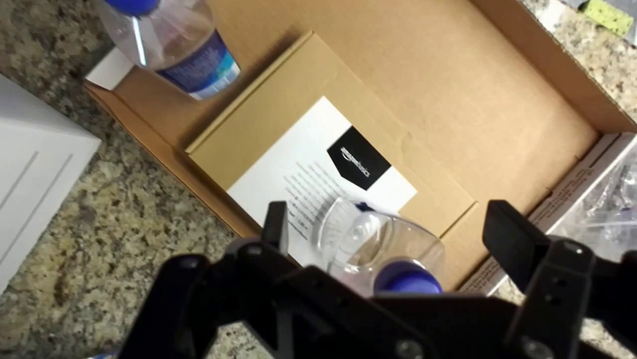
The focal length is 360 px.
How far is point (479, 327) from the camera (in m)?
0.085
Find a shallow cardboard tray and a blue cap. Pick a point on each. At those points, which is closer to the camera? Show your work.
Shallow cardboard tray: at (447, 75), depth: about 37.0 cm
Blue cap: at (406, 279), depth: about 16.8 cm
Depths: 16.8 < 37.0
Closer to the camera: blue cap
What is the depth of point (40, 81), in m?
0.352
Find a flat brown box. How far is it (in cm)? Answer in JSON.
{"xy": [278, 114], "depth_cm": 33.6}
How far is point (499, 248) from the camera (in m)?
0.146
